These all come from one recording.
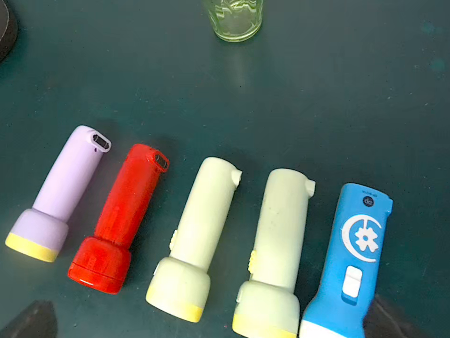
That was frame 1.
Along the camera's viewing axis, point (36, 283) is 0.306 m out.
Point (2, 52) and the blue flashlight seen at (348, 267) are 0.475 m apart.
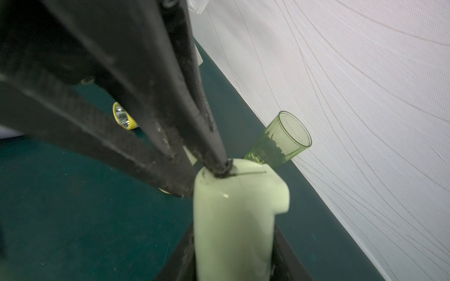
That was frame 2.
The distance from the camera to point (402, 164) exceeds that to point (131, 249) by 0.165 m.
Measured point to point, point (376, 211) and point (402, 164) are 0.130 m apart.
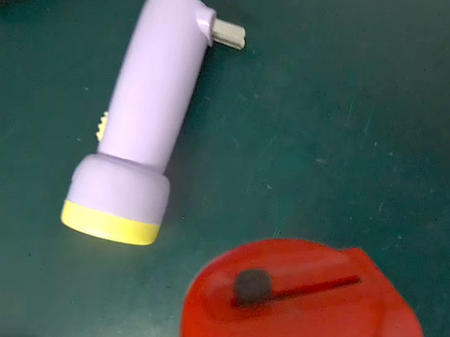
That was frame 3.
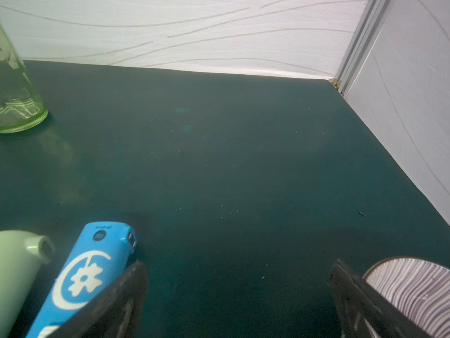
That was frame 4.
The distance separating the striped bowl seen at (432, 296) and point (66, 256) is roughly 0.269 m.
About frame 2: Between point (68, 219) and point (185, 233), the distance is 0.198 m.
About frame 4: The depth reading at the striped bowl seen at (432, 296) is 0.117 m.
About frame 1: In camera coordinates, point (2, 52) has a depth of 0.403 m.
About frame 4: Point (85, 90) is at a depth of 0.325 m.
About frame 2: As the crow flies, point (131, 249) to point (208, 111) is 0.216 m.
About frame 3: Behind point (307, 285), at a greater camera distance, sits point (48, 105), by 0.185 m.
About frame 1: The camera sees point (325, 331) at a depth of 0.228 m.
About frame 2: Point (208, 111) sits 0.078 m from the camera.
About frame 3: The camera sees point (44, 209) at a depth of 0.255 m.
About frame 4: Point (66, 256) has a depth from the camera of 0.164 m.
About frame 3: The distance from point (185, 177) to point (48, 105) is 0.099 m.
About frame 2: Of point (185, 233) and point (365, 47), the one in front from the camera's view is point (185, 233).
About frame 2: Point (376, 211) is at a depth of 0.407 m.
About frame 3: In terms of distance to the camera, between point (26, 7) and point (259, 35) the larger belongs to point (26, 7).
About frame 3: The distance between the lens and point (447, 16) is 0.211 m.
